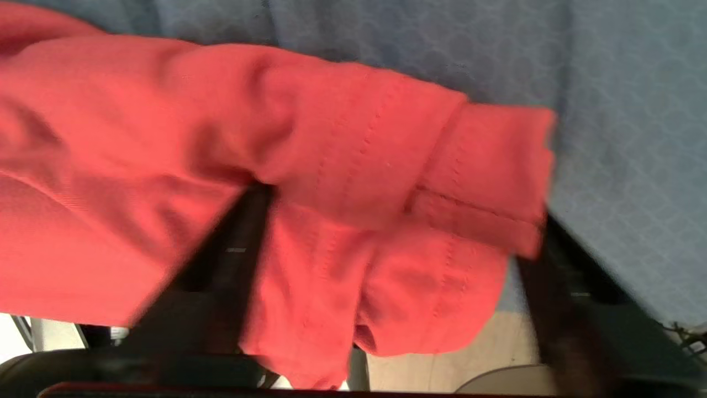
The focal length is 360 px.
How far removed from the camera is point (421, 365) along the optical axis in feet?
3.039

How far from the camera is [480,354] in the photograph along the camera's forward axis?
910 millimetres

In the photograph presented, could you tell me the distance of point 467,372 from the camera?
941mm
